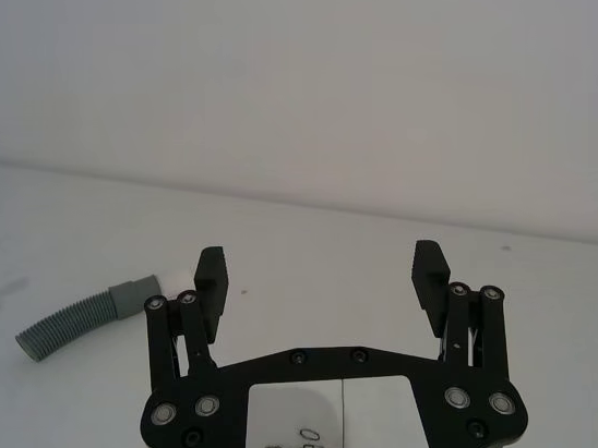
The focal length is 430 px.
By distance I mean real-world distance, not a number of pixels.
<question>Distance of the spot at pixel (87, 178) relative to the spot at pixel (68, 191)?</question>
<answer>1.3 inches</answer>
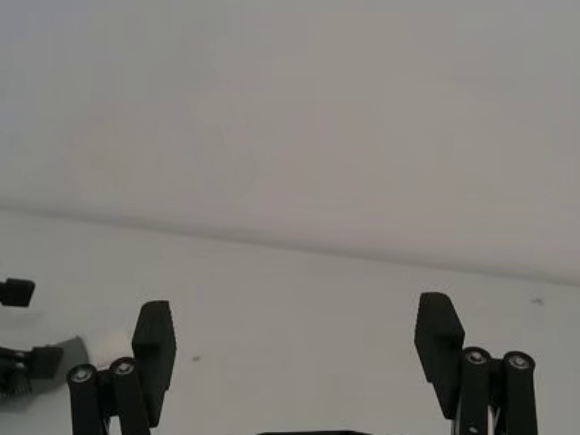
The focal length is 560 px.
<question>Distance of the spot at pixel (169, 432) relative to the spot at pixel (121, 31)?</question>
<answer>11.5 inches</answer>
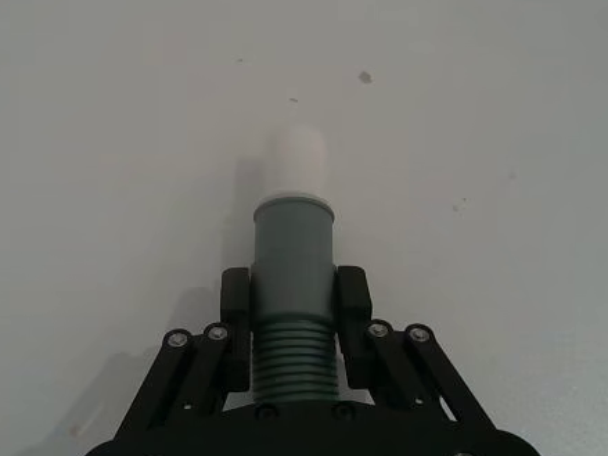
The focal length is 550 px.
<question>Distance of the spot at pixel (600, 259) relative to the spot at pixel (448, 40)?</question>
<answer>4.2 inches</answer>
